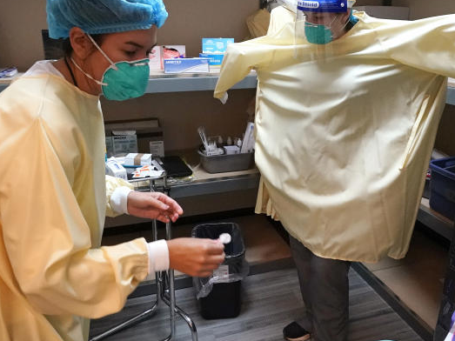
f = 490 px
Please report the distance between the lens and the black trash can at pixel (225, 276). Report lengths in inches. 79.0 inches
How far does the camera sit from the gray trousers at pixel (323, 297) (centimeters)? 177.4 centimeters
